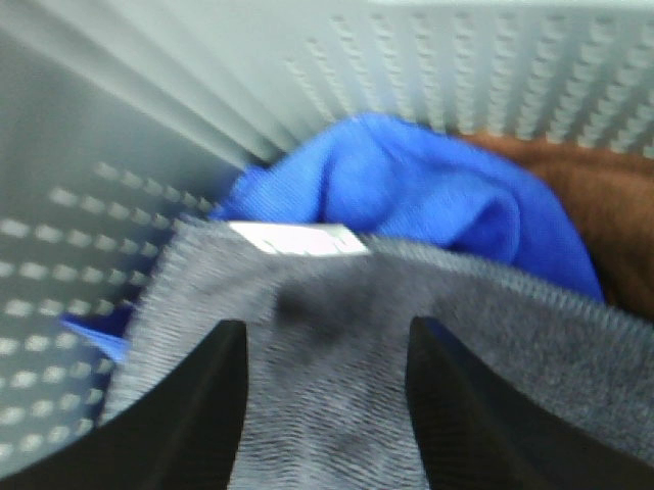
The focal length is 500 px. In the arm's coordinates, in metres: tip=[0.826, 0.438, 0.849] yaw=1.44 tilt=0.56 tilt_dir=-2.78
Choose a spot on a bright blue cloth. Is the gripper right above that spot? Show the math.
Bright blue cloth: pixel (428, 194)
Going straight down, the gripper lands at: (350, 342)
Gap right in the picture ≈ 0.022 m
Gap up in the picture ≈ 0.046 m
Picture right, in the arm's axes = (cos(yaw), sin(yaw)) = (cos(1.44), sin(1.44)) = (0.130, 0.991)
Picture up, in the arm's axes = (-sin(yaw), cos(yaw)) = (-0.991, 0.130)
Move = gap right × picture right + gap up × picture up = 0.022 × (0.130, 0.991) + 0.046 × (-0.991, 0.130) = (-0.043, 0.028) m
Goal = tip + move = (0.826, 0.438) + (-0.043, 0.028) = (0.783, 0.466) m
Length of the move = √((-0.043)² + 0.028²) = 0.051 m
Lined up (within 0.02 m)? 0.051 ≥ 0.02, so no
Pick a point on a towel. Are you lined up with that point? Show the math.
Towel: pixel (337, 357)
Going straight down, the gripper lands at: (350, 342)
Gap right in the picture ≈ -0.003 m
Gap up in the picture ≈ -0.004 m
Picture right, in the arm's axes = (cos(yaw), sin(yaw)) = (cos(1.44), sin(1.44)) = (0.130, 0.991)
Picture up, in the arm's axes = (-sin(yaw), cos(yaw)) = (-0.991, 0.130)
Move = gap right × picture right + gap up × picture up = -0.003 × (0.130, 0.991) + (-0.004) × (-0.991, 0.130) = (0.004, -0.003) m
Goal = tip + move = (0.826, 0.438) + (0.004, -0.003) = (0.830, 0.435) m
Length of the move = √(0.004² + (-0.003)²) = 0.005 m
Lined up (within 0.02 m)? 0.005 < 0.02, so yes
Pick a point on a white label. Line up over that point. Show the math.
White label: pixel (297, 239)
Going straight down, the gripper lands at: (350, 342)
Gap right in the picture ≈ -0.015 m
Gap up in the picture ≈ 0.030 m
Picture right, in the arm's axes = (cos(yaw), sin(yaw)) = (cos(1.44), sin(1.44)) = (0.130, 0.991)
Picture up, in the arm's axes = (-sin(yaw), cos(yaw)) = (-0.991, 0.130)
Move = gap right × picture right + gap up × picture up = -0.015 × (0.130, 0.991) + 0.030 × (-0.991, 0.130) = (-0.032, -0.011) m
Goal = tip + move = (0.826, 0.438) + (-0.032, -0.011) = (0.794, 0.427) m
Length of the move = √((-0.032)² + (-0.011)²) = 0.034 m
Lined up before the move (within 0.02 m)? 0.034 ≥ 0.02, so no
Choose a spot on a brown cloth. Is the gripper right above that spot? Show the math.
Brown cloth: pixel (592, 194)
Going straight down, the gripper lands at: (350, 342)
Gap right in the picture ≈ 0.073 m
Gap up in the picture ≈ 0.049 m
Picture right, in the arm's axes = (cos(yaw), sin(yaw)) = (cos(1.44), sin(1.44)) = (0.130, 0.991)
Picture up, in the arm's axes = (-sin(yaw), cos(yaw)) = (-0.991, 0.130)
Move = gap right × picture right + gap up × picture up = 0.073 × (0.130, 0.991) + 0.049 × (-0.991, 0.130) = (-0.039, 0.079) m
Goal = tip + move = (0.826, 0.438) + (-0.039, 0.079) = (0.787, 0.517) m
Length of the move = √((-0.039)² + 0.079²) = 0.088 m
Lined up (within 0.02 m)? 0.088 ≥ 0.02, so no
